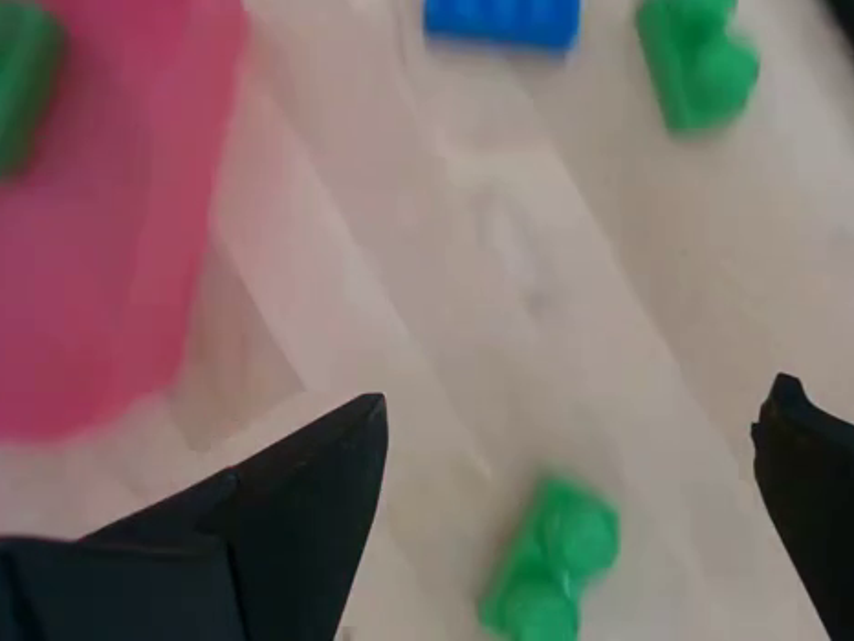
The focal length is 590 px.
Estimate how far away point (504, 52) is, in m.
0.257
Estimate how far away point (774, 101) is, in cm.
27.6
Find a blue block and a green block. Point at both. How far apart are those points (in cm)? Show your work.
Blue block: at (504, 10), depth ≈ 23.7 cm
Green block: at (548, 559), depth ≈ 21.7 cm
Difference in the image plane ≈ 21.3 cm
Depth difference = 23.7 − 21.7 = 2.0 cm
Straight-line distance = √(difference in the image plane² + depth difference²) = √(21.3² + 2.0²) = 21.4 cm
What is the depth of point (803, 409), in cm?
9.5
